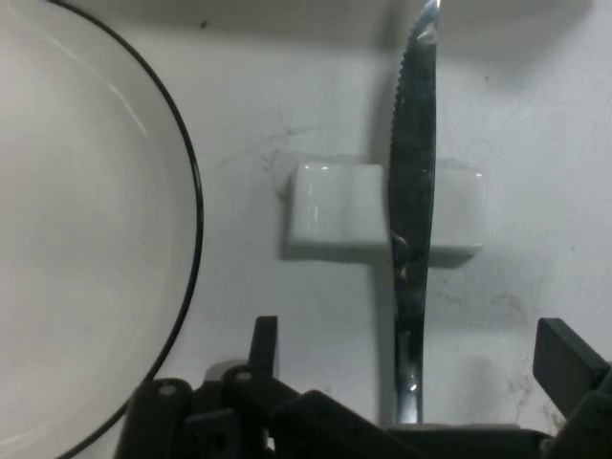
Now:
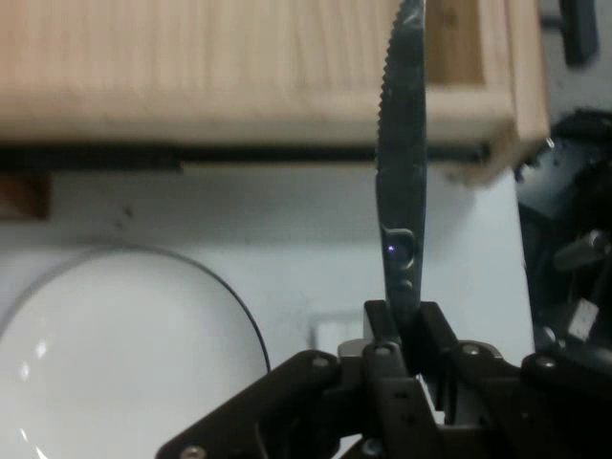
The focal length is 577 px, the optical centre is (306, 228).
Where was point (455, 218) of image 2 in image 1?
[555, 31]
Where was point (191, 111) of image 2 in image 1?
out of view
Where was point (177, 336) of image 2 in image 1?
[65, 159]
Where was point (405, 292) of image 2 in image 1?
moved
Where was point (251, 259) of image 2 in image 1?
[207, 56]
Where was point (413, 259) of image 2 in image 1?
moved
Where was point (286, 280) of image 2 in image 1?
[259, 97]
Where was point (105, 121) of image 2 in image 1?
out of view
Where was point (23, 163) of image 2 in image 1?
out of view
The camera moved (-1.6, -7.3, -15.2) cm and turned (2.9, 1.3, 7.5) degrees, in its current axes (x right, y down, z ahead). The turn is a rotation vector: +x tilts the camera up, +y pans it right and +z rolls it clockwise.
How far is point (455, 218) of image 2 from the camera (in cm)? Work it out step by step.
Match in image 1: (555, 31)
Lens distortion: small
Without the rotation = (555, 31) rotated by (-2.9, -1.3, -7.5) degrees = (510, 36)
Parallax in y = 36 - 218 = -182 px
Pixels from centre = 36 - 228 = -192 px
Depth = (focal length × move down - pixels from centre × move ahead) / parallax = (577 × (-7.3) - (-192) × (-15.2)) / (-182) = (-4212.1 - 2918.4) / (-182) = -7130.5 / (-182) = 39.2 cm
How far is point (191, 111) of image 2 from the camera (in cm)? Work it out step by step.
Match in image 1: out of view, so can't triangulate
Depth by eye ≈ 29.2 cm
